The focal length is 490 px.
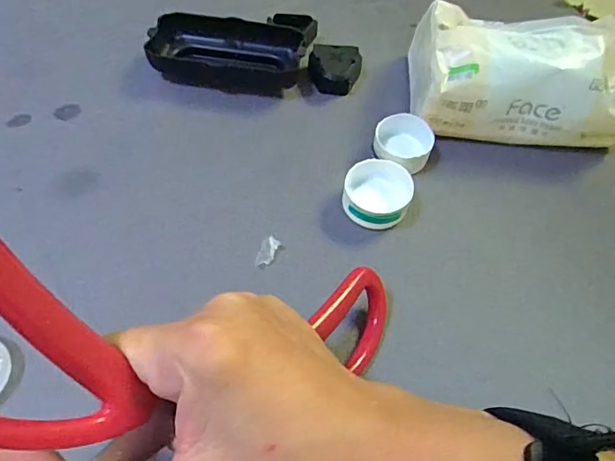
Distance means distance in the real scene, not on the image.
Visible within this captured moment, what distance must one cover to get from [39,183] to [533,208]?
321mm

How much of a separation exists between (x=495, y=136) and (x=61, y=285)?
0.292m

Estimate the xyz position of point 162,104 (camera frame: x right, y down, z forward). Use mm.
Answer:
(-104, -90, 353)

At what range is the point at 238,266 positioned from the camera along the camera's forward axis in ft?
0.944

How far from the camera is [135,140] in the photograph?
1.086 feet

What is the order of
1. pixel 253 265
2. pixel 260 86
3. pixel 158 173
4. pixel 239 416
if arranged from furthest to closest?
pixel 260 86, pixel 158 173, pixel 253 265, pixel 239 416

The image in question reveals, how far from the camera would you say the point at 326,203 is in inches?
12.30

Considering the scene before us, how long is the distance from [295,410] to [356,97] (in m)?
0.268

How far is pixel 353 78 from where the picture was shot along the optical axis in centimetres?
37.8

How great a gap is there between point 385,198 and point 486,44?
0.116 meters

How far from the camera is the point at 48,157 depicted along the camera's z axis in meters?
0.326

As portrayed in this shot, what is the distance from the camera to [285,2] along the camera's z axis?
0.427 meters

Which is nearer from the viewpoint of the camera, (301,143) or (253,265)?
(253,265)

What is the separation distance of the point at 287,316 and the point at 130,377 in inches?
2.52

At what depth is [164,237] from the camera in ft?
0.967

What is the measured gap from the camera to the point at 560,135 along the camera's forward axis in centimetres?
33.1

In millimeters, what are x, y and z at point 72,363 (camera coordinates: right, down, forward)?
(-70, 40, 146)

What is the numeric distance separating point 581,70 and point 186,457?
0.311 m

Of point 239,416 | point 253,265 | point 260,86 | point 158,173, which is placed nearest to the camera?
point 239,416

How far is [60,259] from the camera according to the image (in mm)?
284

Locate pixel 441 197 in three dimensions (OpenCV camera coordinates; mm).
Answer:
(87, -21, 319)

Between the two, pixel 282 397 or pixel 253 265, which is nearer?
pixel 282 397

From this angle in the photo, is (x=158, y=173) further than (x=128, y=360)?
Yes
